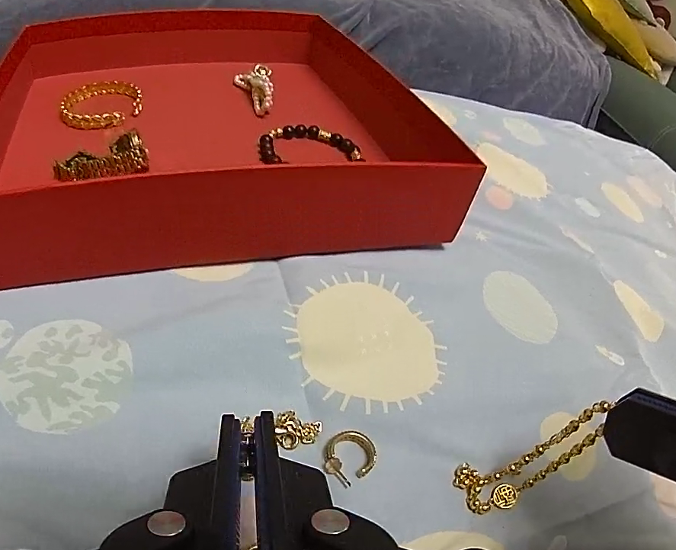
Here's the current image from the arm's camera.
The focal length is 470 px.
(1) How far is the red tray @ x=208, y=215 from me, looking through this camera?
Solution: 177 mm
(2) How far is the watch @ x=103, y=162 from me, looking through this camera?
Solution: 215 mm
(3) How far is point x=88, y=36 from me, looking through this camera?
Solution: 293 mm
